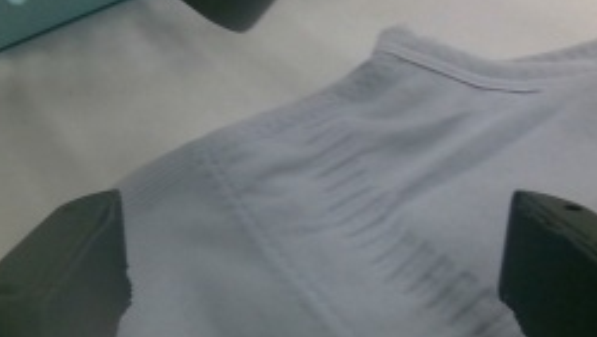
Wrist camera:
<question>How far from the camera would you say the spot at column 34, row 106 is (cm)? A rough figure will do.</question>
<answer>about 20 cm</answer>
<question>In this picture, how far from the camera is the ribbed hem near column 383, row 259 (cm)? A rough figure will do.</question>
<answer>about 14 cm</answer>
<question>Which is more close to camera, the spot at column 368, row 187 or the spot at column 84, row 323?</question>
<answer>the spot at column 84, row 323</answer>
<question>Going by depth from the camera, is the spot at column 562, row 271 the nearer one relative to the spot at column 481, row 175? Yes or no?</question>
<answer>yes</answer>
